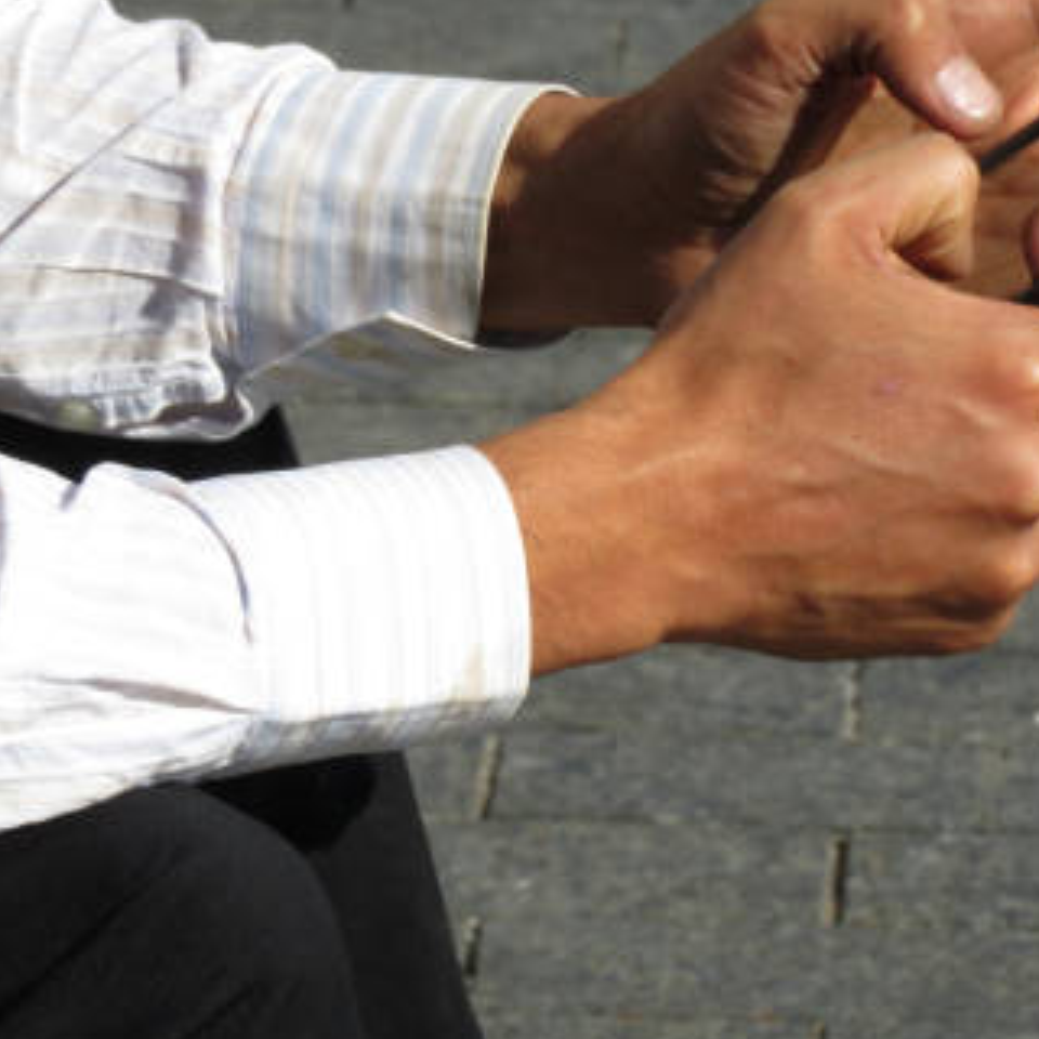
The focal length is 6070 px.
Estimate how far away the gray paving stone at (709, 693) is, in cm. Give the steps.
Edges: (535, 687), (842, 721)
Physical span ~ 33.3 cm
Span in pixels = sqrt((842 - 535)**2 + (721 - 687)**2) = 309 px
Depth = focal length * physical span / span in pixels = 6070 * 33.3 / 309 = 654.1 cm
